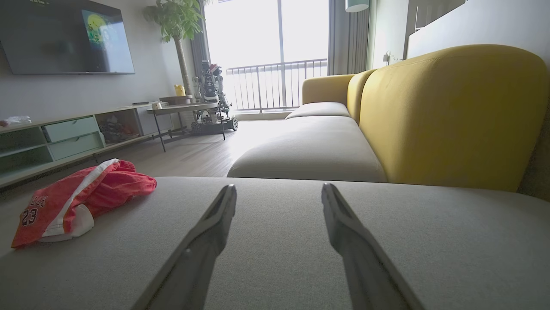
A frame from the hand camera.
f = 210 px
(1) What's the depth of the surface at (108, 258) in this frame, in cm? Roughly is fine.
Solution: About 33 cm
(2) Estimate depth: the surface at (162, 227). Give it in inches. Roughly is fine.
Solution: About 15 in
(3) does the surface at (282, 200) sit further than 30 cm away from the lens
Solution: Yes
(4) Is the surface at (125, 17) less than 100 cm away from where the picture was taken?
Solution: No
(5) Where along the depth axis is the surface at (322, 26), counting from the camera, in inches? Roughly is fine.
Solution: About 139 in
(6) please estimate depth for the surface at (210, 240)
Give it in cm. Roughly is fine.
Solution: About 8 cm
